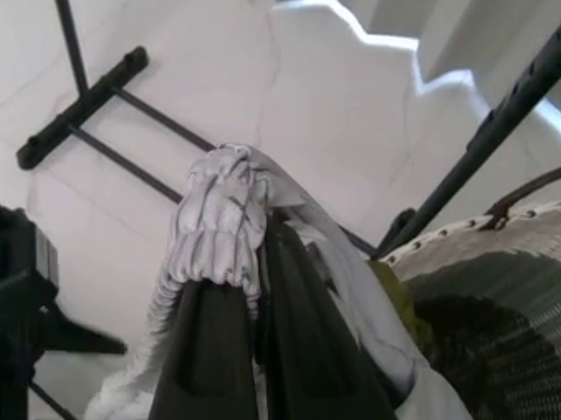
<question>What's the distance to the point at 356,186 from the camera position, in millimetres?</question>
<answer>1212 mm</answer>
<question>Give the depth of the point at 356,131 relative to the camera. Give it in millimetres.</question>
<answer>1287 mm</answer>
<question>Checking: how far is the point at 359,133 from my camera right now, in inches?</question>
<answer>50.6 in</answer>
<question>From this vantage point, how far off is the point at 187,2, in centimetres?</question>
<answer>141.5 cm</answer>
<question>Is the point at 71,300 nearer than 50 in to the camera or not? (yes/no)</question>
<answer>Yes</answer>
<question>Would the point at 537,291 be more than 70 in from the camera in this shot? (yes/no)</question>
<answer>No</answer>
